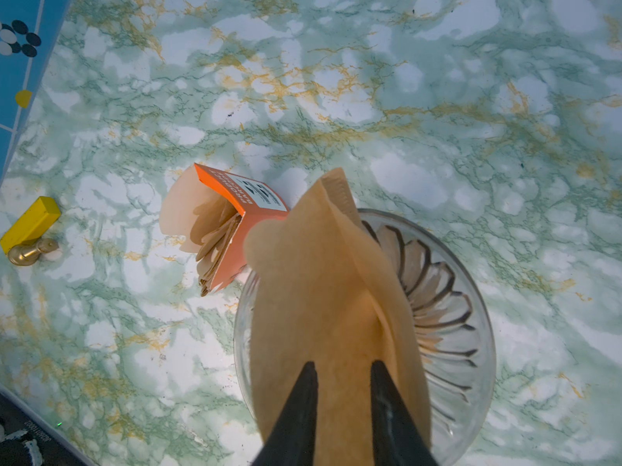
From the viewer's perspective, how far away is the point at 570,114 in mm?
218

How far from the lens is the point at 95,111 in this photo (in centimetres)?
40.4

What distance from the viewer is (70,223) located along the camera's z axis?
0.408 metres

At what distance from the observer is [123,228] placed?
0.380 meters

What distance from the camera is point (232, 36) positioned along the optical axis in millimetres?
339

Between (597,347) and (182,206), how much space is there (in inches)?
15.00

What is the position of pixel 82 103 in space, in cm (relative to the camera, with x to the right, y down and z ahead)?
(-32.1, -17.3, 41.1)

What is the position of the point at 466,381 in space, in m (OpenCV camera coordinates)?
(0.064, 0.057, 0.100)

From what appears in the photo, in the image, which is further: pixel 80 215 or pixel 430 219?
pixel 80 215

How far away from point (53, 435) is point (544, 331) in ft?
1.988

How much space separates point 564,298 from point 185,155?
1.456 feet

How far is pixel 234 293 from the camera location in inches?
12.77

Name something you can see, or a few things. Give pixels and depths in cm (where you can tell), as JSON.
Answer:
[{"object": "coffee filter", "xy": [324, 283]}, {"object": "dripper", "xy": [437, 283], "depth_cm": 10.6}]

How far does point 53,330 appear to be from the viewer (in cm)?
40.8

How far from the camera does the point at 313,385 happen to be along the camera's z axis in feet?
0.272

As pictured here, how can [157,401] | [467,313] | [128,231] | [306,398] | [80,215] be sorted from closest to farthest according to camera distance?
[306,398]
[467,313]
[157,401]
[128,231]
[80,215]

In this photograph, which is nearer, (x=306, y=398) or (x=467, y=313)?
(x=306, y=398)

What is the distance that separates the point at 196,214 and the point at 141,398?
272 millimetres
